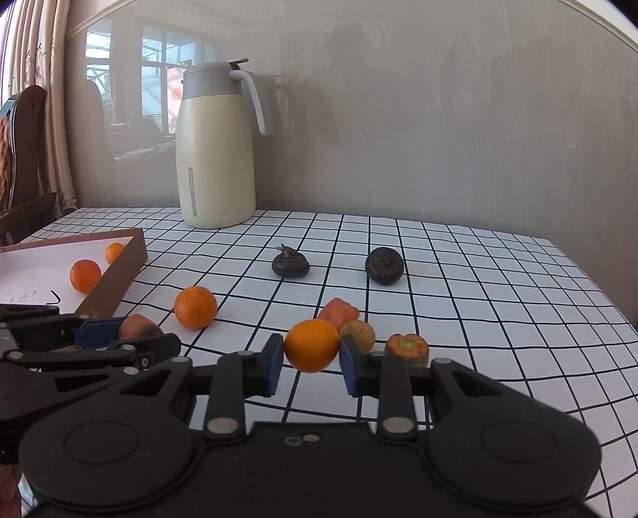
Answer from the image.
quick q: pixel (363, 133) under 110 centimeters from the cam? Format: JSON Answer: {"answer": true}
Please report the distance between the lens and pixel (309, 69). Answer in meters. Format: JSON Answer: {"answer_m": 0.441}
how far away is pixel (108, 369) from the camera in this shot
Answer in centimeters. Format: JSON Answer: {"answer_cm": 10.1}
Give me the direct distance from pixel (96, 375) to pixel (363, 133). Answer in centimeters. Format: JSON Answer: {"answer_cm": 51.4}
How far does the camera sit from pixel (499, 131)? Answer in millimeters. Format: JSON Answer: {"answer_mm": 419}
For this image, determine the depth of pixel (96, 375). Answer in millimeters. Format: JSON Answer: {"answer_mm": 91}
